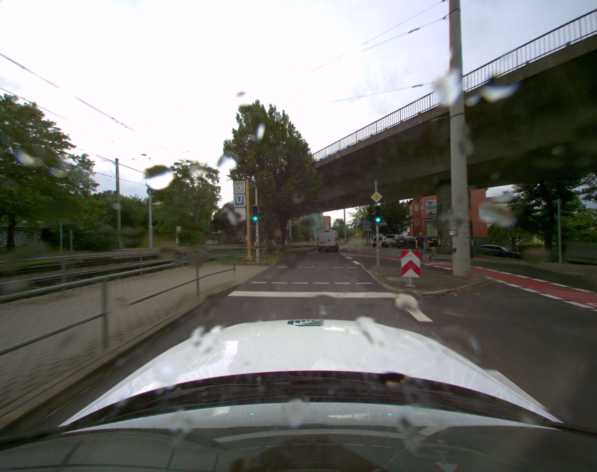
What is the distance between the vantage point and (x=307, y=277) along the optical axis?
831 centimetres

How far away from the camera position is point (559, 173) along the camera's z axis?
709 inches

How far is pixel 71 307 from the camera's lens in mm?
4554

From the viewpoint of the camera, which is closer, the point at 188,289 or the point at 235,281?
the point at 188,289

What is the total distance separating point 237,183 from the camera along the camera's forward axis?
13.3 meters

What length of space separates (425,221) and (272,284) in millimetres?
38291

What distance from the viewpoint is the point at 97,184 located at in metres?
27.0

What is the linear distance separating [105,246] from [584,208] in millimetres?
91589

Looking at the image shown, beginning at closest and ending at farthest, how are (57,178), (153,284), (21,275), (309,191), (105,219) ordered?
(153,284) → (21,275) → (309,191) → (57,178) → (105,219)

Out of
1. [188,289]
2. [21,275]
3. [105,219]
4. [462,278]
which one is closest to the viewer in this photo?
[188,289]

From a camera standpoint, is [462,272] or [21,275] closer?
[462,272]

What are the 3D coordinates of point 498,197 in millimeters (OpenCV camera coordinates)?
(39587, -7369, 45161)

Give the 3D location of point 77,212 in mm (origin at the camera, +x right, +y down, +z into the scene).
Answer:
(-23833, -2289, 23627)

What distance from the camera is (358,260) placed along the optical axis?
1404 centimetres

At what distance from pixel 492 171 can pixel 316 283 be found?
19.2 meters

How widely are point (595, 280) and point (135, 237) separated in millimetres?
54492

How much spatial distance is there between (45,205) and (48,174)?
9.35 feet

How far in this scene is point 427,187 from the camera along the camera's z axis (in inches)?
895

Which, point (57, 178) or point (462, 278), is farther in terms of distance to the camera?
point (57, 178)

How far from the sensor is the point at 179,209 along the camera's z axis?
38.0 m

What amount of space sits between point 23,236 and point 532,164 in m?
57.4

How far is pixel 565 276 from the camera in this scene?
30.5 feet

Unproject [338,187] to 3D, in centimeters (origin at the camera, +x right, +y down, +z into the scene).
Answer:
(433, -554, 2687)
